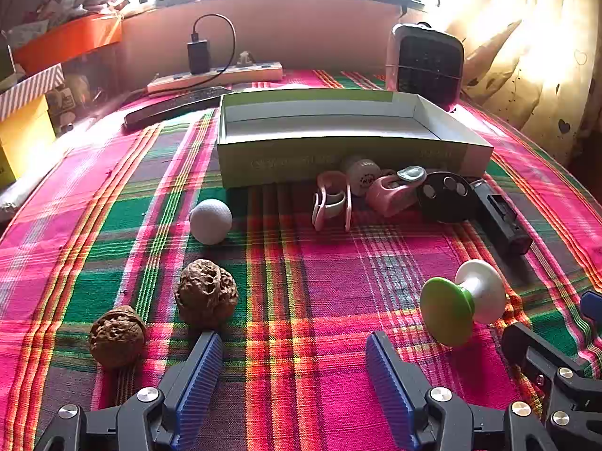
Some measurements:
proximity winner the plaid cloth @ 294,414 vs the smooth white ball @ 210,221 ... The plaid cloth
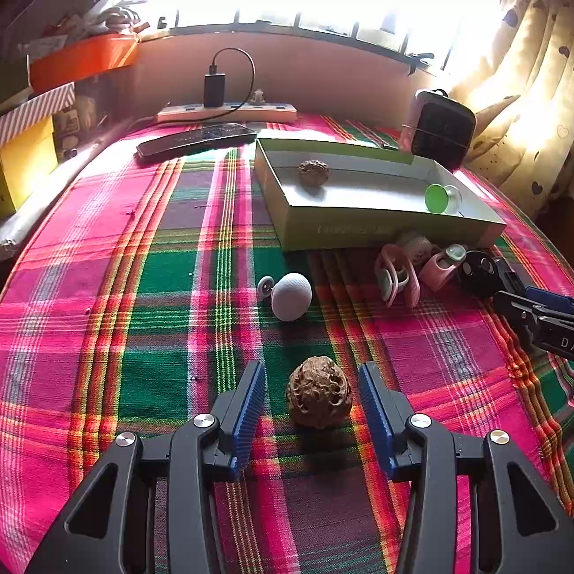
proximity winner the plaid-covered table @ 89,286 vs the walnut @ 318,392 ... The walnut
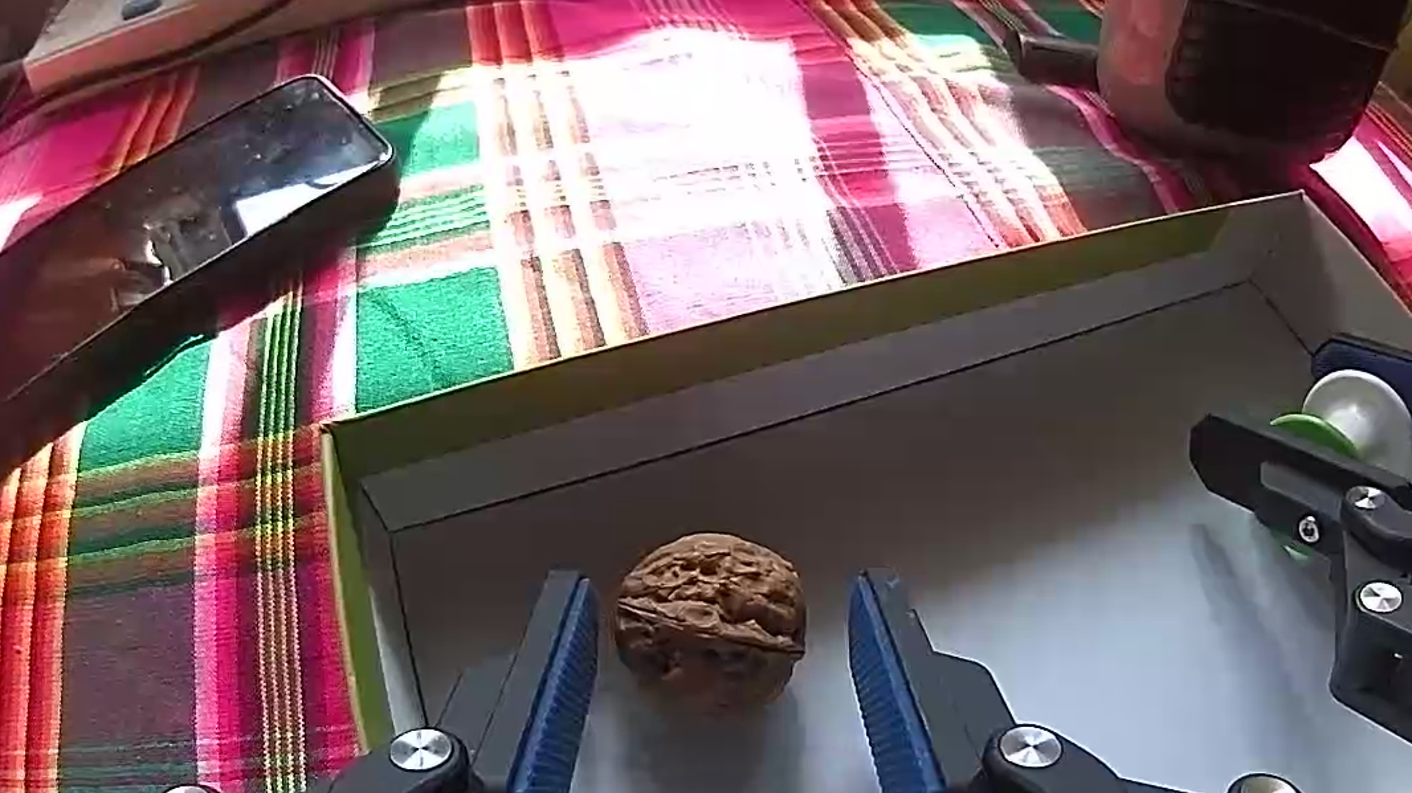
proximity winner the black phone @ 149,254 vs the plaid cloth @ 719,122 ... The black phone
